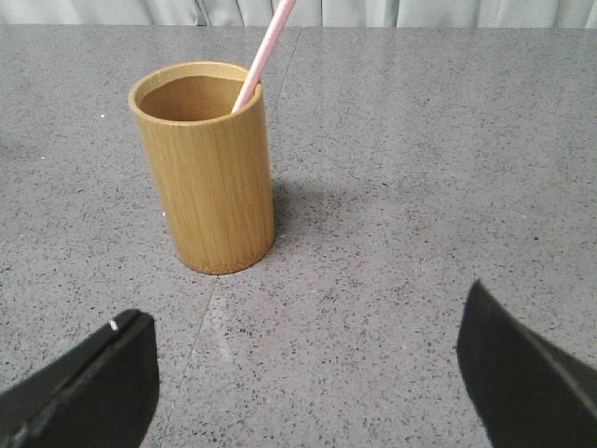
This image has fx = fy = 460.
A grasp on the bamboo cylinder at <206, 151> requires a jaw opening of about 0.08m.
